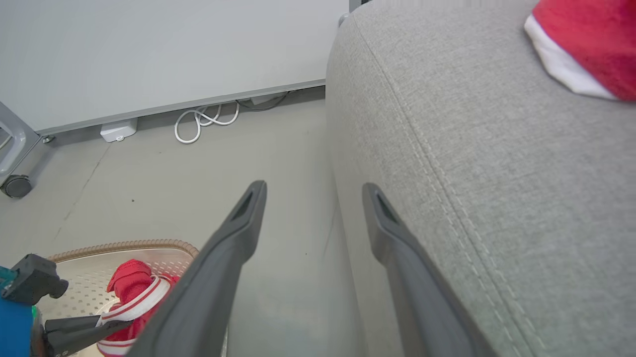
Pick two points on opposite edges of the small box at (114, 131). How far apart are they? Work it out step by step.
Physical size ≈ 10.1 cm
Edges: (101, 134), (136, 127)
Apparent size = √((136 - 101)² + (134 - 127)²) = 36 px
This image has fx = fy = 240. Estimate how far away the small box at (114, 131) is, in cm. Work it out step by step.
Depth = focal length · physical size / apparent size = 240 · 10.1 / 36 = 67.3 cm
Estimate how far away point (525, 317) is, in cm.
9.1
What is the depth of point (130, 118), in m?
0.736
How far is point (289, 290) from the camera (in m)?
0.419
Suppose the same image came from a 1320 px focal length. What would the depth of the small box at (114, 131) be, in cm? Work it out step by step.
Depth = focal length · physical size / apparent size = 1320 · 10.1 / 36 = 370.3 cm
